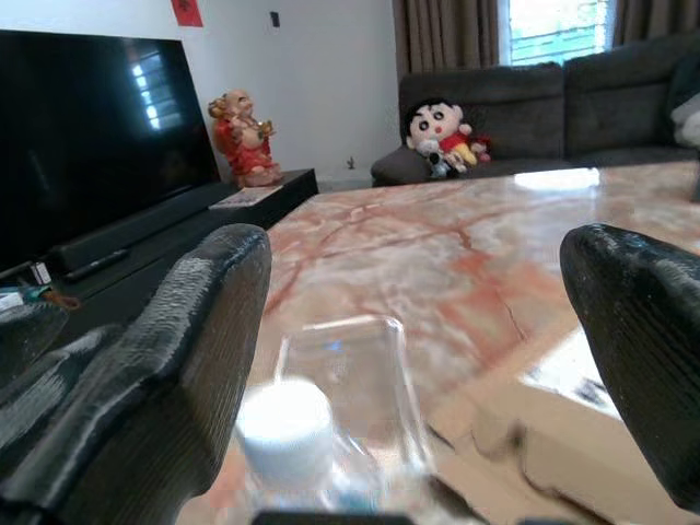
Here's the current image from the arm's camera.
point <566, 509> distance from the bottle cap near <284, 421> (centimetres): 16.7
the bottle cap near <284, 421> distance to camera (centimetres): 12.9
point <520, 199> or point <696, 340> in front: point <696, 340>
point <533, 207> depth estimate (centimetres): 65.7
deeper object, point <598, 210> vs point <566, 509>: point <598, 210>
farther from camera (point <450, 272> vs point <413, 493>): point <450, 272>
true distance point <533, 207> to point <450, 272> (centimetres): 24.2
